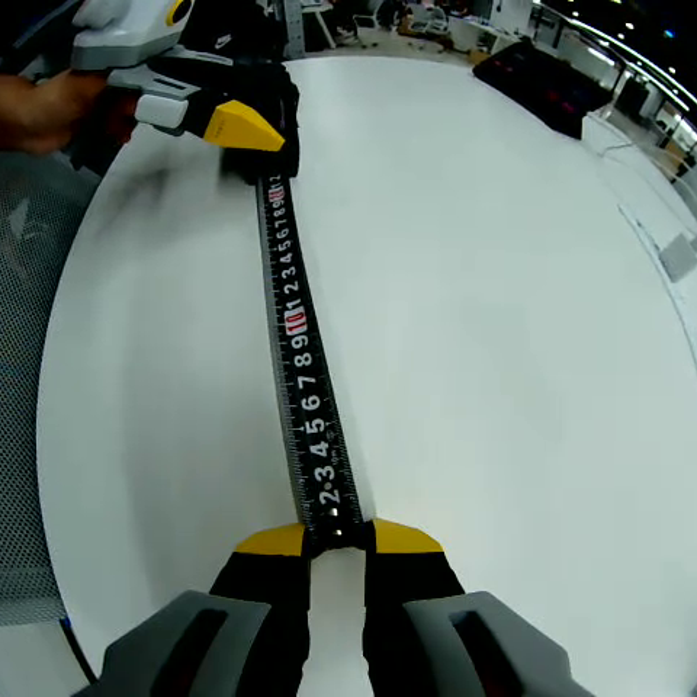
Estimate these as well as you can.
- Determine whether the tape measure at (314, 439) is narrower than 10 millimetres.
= No
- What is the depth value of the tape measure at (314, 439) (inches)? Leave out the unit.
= 4.5
